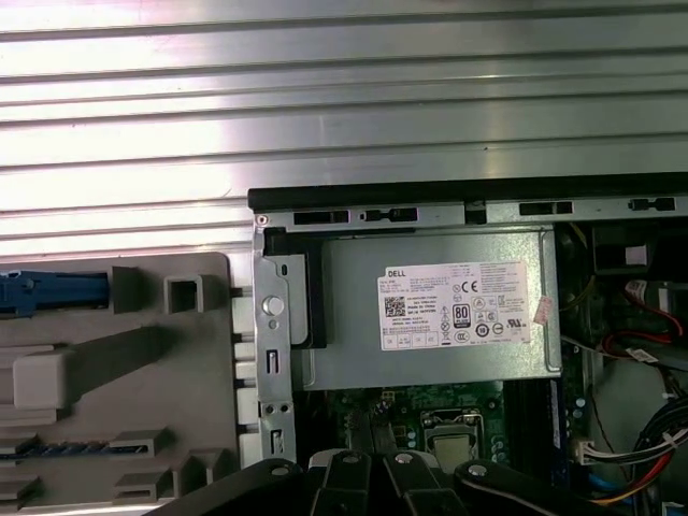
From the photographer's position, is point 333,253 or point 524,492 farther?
point 333,253

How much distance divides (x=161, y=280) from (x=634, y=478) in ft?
1.335

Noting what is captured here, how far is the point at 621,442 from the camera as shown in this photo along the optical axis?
361 mm

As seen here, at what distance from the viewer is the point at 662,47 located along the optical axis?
38.5 centimetres

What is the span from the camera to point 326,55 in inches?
14.95

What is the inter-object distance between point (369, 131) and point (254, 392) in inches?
9.89

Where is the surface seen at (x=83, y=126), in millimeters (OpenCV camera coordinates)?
(-231, -123, 376)

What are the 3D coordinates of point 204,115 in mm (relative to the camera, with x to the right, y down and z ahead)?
(-122, -132, 377)

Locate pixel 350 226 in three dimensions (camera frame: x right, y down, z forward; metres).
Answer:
(0.004, -0.018, 0.209)

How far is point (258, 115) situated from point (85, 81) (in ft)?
0.520

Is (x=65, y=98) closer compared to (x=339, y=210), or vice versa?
(x=339, y=210)

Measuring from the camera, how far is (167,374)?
1.197ft

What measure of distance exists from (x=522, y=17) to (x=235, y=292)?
0.359 metres

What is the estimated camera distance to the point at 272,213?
20.8cm

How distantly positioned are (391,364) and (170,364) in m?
0.231

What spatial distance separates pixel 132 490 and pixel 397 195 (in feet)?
1.043

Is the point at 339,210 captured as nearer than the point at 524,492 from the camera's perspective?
No

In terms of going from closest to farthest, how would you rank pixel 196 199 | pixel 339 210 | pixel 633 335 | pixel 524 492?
pixel 524 492 < pixel 339 210 < pixel 633 335 < pixel 196 199

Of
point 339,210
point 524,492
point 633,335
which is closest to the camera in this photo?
point 524,492

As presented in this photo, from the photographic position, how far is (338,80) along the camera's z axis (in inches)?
14.96

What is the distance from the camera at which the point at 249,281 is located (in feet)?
1.227

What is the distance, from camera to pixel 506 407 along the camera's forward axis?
0.356 metres

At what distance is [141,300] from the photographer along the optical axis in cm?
36.7
